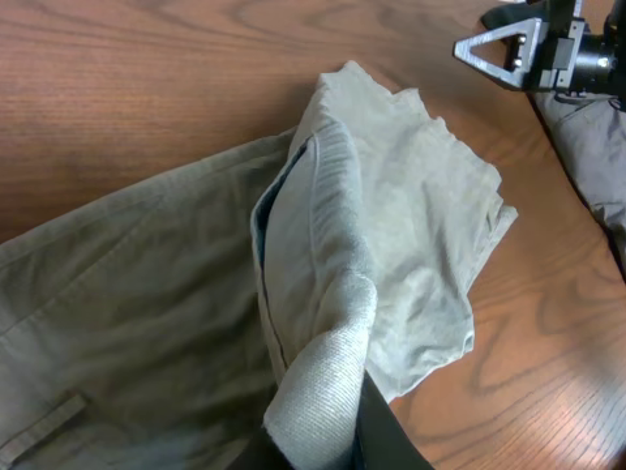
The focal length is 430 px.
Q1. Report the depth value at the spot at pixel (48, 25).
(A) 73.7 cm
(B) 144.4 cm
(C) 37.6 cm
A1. (C)

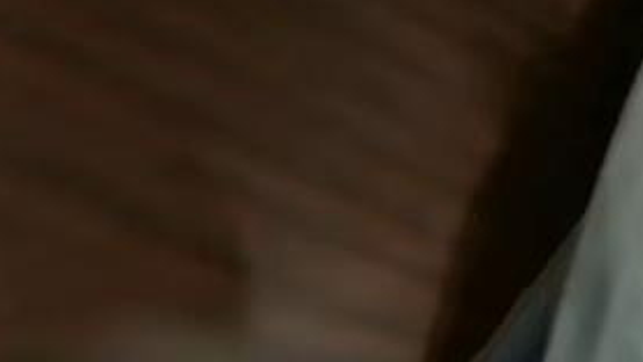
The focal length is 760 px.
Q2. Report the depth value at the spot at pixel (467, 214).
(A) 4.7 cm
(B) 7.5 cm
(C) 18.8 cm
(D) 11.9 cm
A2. (D)

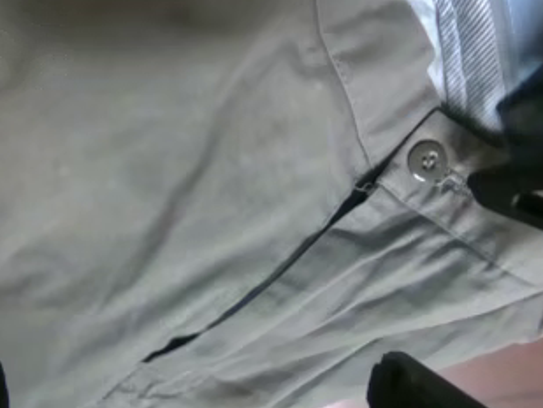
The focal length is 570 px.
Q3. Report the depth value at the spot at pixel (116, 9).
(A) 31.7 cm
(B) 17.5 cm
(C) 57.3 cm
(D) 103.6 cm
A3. (B)

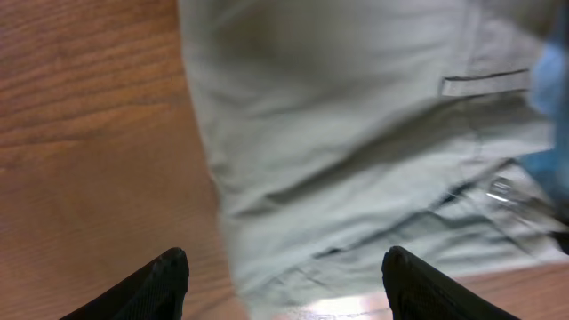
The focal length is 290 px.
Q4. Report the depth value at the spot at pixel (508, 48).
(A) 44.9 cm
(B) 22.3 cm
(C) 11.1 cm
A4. (B)

